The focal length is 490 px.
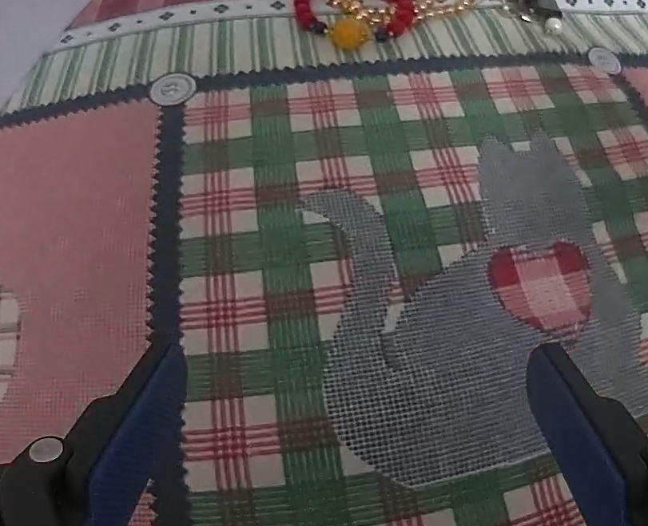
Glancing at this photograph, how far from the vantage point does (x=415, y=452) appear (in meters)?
0.151

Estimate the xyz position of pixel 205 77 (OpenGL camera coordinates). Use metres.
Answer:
(-0.060, 0.092, -0.229)

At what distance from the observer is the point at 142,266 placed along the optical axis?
0.184 m

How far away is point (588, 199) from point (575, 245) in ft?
0.087

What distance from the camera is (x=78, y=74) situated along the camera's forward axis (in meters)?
0.231

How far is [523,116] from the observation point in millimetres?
220

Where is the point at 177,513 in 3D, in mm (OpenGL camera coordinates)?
(-48, -81, -140)

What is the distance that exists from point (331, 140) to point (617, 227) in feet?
0.445

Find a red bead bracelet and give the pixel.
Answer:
[353,4]

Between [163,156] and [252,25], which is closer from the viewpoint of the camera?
[163,156]

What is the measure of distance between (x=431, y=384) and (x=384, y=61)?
0.162 meters

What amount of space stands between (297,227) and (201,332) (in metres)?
0.055

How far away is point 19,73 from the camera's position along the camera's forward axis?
0.226m

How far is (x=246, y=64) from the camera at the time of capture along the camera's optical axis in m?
0.234

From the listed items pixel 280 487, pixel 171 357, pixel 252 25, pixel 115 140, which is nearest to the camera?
pixel 171 357

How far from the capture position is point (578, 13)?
0.854 ft

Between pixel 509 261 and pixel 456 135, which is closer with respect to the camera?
pixel 509 261

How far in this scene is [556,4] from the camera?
0.259m
